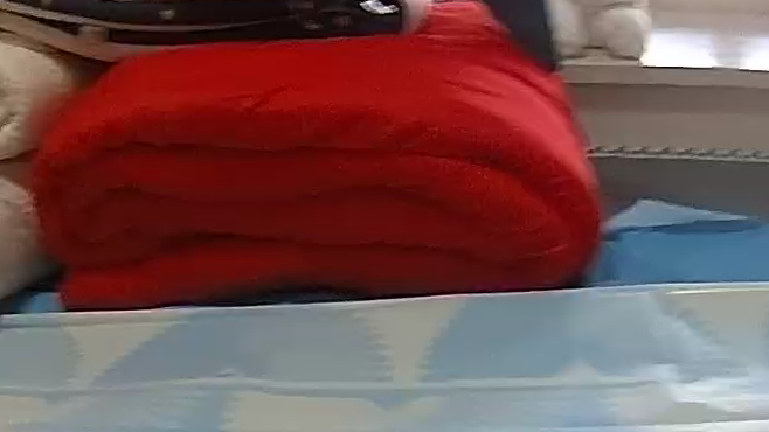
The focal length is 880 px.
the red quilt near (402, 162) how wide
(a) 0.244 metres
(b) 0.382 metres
a
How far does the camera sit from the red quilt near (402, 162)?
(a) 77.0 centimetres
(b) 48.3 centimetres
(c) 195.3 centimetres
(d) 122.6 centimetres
a
